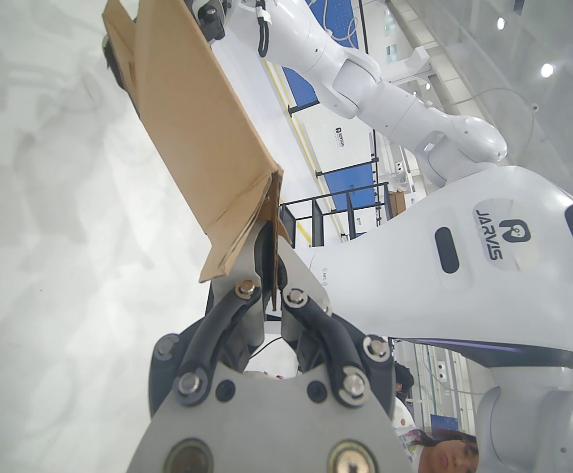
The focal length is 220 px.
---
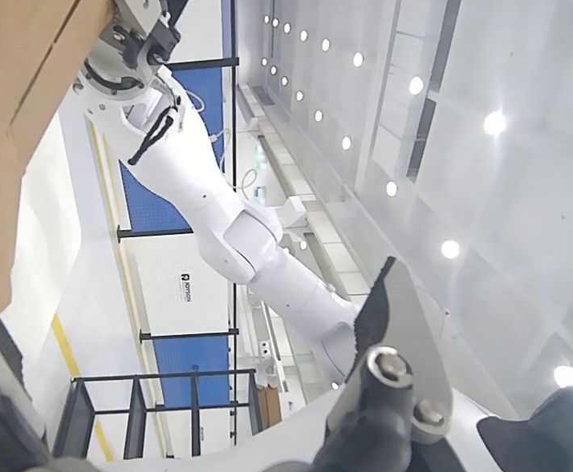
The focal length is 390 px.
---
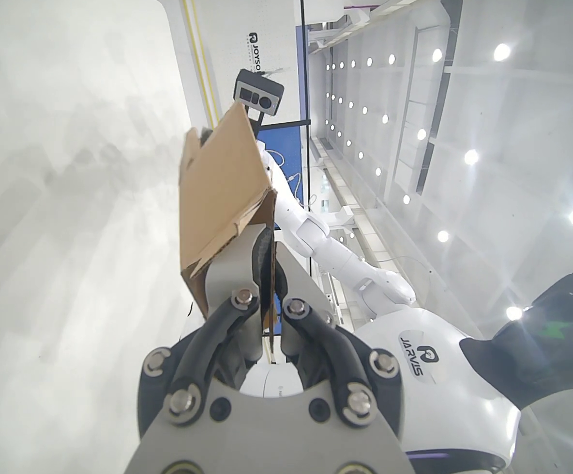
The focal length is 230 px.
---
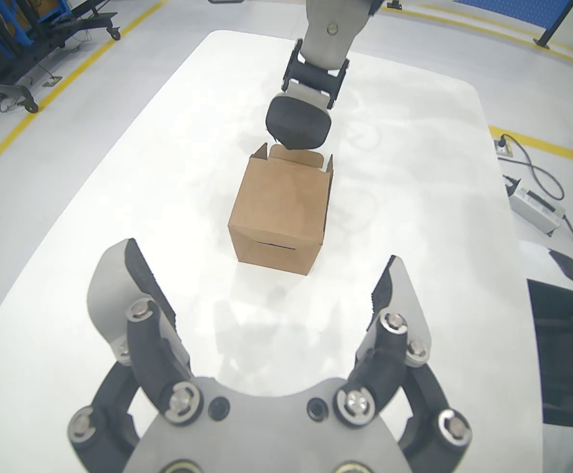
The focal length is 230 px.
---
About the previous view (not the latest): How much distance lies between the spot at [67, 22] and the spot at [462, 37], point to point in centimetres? 525.7
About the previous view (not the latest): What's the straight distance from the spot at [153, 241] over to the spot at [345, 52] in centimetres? 802.9
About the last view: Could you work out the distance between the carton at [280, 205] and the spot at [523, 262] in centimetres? 33.2
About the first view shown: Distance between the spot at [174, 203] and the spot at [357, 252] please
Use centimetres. 35.9
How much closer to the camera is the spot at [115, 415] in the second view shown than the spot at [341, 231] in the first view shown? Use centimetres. 207.4
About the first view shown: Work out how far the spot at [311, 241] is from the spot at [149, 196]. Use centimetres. 297.7
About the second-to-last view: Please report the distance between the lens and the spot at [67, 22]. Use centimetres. 22.6
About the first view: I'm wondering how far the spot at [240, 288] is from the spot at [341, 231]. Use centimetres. 490.6
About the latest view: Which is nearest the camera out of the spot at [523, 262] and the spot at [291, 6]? spot at [523, 262]
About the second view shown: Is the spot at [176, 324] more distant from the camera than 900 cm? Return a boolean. False
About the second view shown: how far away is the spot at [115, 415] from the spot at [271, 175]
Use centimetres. 482.1
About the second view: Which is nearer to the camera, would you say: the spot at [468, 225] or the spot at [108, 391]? spot at [108, 391]
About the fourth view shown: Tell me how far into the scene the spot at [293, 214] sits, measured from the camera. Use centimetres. 20.1
